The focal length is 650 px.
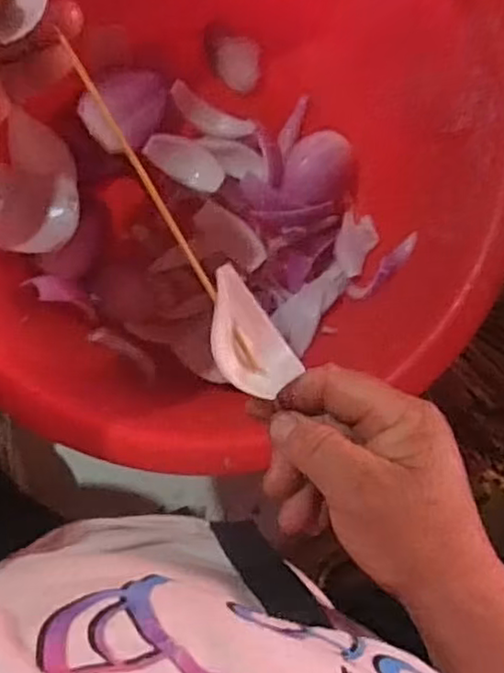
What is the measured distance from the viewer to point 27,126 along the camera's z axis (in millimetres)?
428

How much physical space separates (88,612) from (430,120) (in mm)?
356

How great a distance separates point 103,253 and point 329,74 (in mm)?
197

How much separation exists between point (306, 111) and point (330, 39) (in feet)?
0.17

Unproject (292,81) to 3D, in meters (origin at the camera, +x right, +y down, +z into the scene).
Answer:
(0.028, -0.179, 0.467)

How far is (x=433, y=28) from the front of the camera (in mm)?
391

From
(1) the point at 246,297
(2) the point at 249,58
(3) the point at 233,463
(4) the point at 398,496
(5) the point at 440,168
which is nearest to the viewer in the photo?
(4) the point at 398,496

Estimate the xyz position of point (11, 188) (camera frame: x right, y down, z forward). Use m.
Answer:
(-0.157, -0.096, 0.421)

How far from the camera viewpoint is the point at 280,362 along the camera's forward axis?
1.029ft

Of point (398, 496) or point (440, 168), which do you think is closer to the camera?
point (398, 496)

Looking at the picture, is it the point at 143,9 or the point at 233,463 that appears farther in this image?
the point at 143,9

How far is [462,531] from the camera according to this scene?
0.27 m

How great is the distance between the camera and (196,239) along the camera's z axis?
0.45 meters

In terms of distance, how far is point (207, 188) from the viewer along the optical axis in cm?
44.8

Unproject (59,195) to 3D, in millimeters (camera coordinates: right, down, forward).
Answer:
(-128, -94, 431)

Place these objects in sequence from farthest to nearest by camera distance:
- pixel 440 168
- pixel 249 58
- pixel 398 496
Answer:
pixel 249 58
pixel 440 168
pixel 398 496

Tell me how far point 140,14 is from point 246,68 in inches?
3.08

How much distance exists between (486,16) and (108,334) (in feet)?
0.96

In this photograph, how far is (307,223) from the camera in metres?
0.46

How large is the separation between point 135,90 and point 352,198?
0.17 m

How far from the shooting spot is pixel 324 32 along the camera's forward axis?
435 millimetres

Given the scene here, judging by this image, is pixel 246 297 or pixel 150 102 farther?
pixel 150 102

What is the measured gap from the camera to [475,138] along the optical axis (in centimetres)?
38.7
